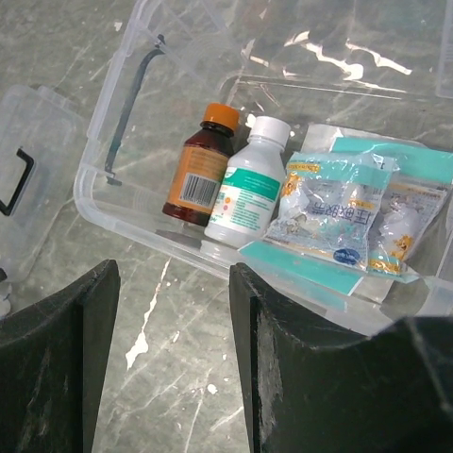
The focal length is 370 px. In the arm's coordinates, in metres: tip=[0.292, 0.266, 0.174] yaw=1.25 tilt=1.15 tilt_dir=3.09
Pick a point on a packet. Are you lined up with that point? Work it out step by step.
Packet: pixel (333, 192)
Where the gripper would land if lowered vertically: (294, 279)
Offset right in the picture ~ 0.040 m
Offset up in the picture ~ 0.053 m
Picture right, in the arm's axes = (cos(yaw), sin(yaw)) = (cos(1.25), sin(1.25)) = (0.315, 0.949)
Picture up, in the arm's axes = (-sin(yaw), cos(yaw)) = (-0.949, 0.315)
Move = offset right * picture right + offset up * picture up = 0.040 * (0.315, 0.949) + 0.053 * (-0.949, 0.315) = (-0.038, 0.055) m
Goal = tip + move = (0.292, 0.266) + (-0.038, 0.055) = (0.254, 0.321) m
Length of the move = sqrt((-0.038)**2 + 0.055**2) = 0.067 m
Lined up (within 0.02 m)? 0.067 >= 0.02, so no
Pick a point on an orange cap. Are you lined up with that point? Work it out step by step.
Orange cap: pixel (220, 113)
Where the gripper would land if lowered vertically: (294, 279)
Offset right in the picture ~ -0.040 m
Offset up in the picture ~ 0.131 m
Picture right, in the arm's axes = (cos(yaw), sin(yaw)) = (cos(1.25), sin(1.25)) = (0.315, 0.949)
Picture up, in the arm's axes = (-sin(yaw), cos(yaw)) = (-0.949, 0.315)
Move = offset right * picture right + offset up * picture up = -0.040 * (0.315, 0.949) + 0.131 * (-0.949, 0.315) = (-0.137, 0.003) m
Goal = tip + move = (0.292, 0.266) + (-0.137, 0.003) = (0.155, 0.269) m
Length of the move = sqrt((-0.137)**2 + 0.003**2) = 0.137 m
Lined up (within 0.02 m)? 0.137 >= 0.02, so no
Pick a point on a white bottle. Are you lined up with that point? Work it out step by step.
White bottle: pixel (255, 175)
Where the gripper would land if lowered vertically: (294, 279)
Offset right in the picture ~ -0.011 m
Offset up in the picture ~ 0.073 m
Picture right, in the arm's axes = (cos(yaw), sin(yaw)) = (cos(1.25), sin(1.25)) = (0.315, 0.949)
Picture up, in the arm's axes = (-sin(yaw), cos(yaw)) = (-0.949, 0.315)
Move = offset right * picture right + offset up * picture up = -0.011 * (0.315, 0.949) + 0.073 * (-0.949, 0.315) = (-0.073, 0.013) m
Goal = tip + move = (0.292, 0.266) + (-0.073, 0.013) = (0.219, 0.279) m
Length of the move = sqrt((-0.073)**2 + 0.013**2) = 0.074 m
Lined up (within 0.02 m)? 0.074 >= 0.02, so no
